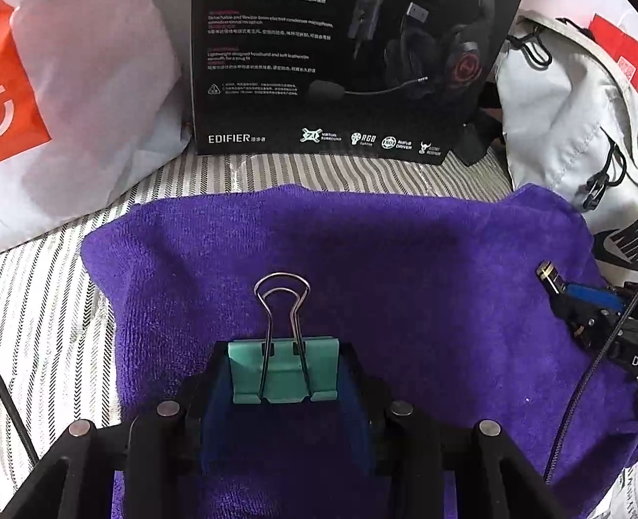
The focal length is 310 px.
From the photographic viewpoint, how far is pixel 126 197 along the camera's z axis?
16.5 centimetres

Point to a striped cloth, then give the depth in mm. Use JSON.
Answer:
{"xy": [40, 314], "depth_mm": 111}

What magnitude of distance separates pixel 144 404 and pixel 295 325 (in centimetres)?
7.1

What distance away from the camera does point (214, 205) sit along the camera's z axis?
4.98 inches

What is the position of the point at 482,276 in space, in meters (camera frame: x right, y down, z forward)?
(0.108, 0.010, 0.179)

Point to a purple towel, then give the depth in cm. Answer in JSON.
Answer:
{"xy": [387, 275], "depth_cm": 16.1}

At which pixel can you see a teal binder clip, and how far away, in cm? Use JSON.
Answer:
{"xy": [284, 369], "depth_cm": 11.1}

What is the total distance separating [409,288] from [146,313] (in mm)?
129

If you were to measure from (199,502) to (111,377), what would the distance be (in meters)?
0.07

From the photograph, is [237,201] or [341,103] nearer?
[237,201]

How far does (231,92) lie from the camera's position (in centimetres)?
16.1

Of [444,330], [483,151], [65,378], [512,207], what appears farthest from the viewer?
[483,151]

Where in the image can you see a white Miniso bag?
(16,101)

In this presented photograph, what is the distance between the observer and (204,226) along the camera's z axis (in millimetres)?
126

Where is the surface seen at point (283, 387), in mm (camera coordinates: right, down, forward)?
(-13, 49, 110)

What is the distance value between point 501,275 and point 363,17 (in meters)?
0.18

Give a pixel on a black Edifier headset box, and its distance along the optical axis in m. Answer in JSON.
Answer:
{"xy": [338, 42], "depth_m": 0.147}

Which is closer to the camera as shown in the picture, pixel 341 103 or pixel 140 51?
pixel 140 51

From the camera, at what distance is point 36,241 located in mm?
132

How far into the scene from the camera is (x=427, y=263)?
0.17 meters

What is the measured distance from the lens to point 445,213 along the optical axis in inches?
6.35

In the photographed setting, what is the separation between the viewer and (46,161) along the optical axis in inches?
3.50
